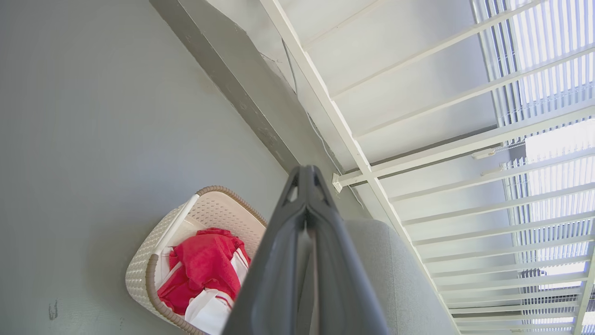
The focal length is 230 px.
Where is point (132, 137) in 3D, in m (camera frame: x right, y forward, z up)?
(-0.344, 0.463, 0.046)

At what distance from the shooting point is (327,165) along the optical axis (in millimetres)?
1064

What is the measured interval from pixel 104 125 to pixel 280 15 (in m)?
0.554

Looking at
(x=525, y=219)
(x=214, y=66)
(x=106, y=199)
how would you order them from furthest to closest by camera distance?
(x=525, y=219) → (x=214, y=66) → (x=106, y=199)

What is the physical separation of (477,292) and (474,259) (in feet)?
1.088

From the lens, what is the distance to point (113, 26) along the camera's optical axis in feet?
1.628

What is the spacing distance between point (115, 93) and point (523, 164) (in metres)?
1.362

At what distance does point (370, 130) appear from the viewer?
87.7cm

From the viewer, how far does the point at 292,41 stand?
0.718m

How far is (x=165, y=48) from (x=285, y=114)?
17.36 inches

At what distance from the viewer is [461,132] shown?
100.7cm

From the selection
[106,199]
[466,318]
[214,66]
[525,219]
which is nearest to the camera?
[106,199]

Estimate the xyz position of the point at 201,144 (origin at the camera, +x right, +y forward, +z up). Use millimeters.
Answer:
(-255, 604, 39)

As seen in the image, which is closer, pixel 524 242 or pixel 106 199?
pixel 106 199

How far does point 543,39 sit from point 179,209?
3.420 feet

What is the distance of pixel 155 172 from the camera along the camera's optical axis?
0.479 meters

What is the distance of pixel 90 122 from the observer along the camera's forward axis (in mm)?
408

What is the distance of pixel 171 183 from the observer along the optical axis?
50.3 cm

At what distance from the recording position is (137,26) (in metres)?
0.546

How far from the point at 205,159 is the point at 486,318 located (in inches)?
78.17

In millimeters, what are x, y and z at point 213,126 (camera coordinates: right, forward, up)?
(-244, 661, 96)

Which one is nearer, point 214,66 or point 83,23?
point 83,23

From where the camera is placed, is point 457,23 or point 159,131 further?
point 457,23
